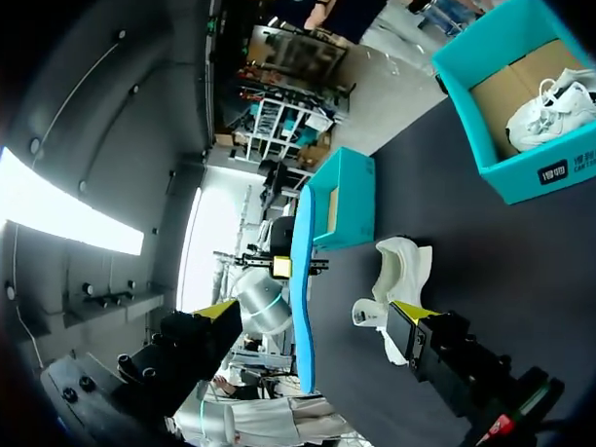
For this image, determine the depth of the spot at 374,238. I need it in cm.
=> 59.9 cm
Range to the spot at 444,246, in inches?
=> 13.6 in
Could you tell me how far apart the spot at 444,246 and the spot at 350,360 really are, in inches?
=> 18.9 in
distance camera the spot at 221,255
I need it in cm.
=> 175.6 cm
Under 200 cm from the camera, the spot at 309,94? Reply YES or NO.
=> NO
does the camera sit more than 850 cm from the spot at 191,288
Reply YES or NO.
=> NO
